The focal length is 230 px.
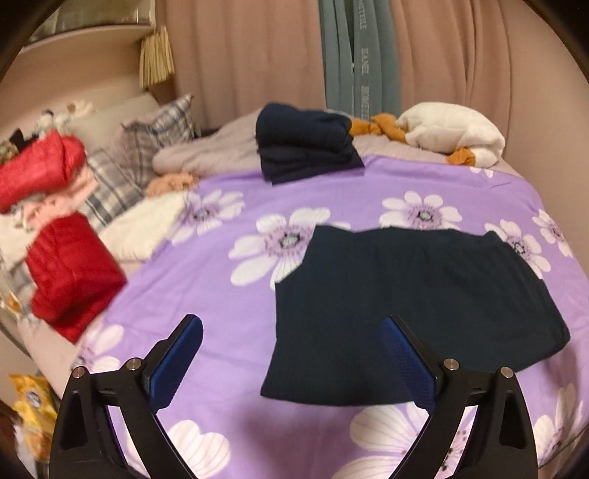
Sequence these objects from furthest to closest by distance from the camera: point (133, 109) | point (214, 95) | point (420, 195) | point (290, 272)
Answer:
point (214, 95)
point (133, 109)
point (420, 195)
point (290, 272)

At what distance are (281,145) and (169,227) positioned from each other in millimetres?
411

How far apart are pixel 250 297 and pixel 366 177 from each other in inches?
19.86

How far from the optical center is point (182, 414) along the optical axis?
0.20 metres

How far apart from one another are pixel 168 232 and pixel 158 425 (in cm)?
52.4

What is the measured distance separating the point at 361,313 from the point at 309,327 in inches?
2.97

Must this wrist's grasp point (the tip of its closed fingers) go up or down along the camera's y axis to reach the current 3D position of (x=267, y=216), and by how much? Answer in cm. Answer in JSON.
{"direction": "up", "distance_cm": 11.8}

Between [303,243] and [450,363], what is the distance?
382 millimetres

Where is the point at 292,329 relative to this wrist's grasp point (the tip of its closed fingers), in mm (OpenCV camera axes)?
(-1, 66, 155)

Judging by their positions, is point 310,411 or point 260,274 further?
point 260,274

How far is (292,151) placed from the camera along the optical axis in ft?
2.09

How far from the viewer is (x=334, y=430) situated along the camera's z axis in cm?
19.0

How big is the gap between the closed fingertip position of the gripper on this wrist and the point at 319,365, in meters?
0.15

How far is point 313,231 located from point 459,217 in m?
0.39

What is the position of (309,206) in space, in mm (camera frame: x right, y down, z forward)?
(37, -112, 542)

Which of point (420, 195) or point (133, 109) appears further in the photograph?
point (133, 109)

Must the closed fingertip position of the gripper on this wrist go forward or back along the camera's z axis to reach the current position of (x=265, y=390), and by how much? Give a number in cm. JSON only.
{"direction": "forward", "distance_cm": 9.4}

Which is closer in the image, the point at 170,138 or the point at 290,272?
the point at 290,272

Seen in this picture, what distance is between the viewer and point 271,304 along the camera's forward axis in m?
0.34

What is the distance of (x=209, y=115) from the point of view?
1203mm

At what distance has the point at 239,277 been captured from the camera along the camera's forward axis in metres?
0.39

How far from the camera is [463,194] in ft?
1.78

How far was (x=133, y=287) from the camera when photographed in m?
0.37

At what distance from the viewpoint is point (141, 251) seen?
1.419 feet

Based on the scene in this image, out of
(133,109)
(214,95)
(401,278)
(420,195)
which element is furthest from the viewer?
(214,95)

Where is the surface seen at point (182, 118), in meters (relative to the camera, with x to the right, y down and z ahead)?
(-0.583, -0.702, 0.933)

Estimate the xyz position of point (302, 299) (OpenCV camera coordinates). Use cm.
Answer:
(1.2, 6.6, 32.1)
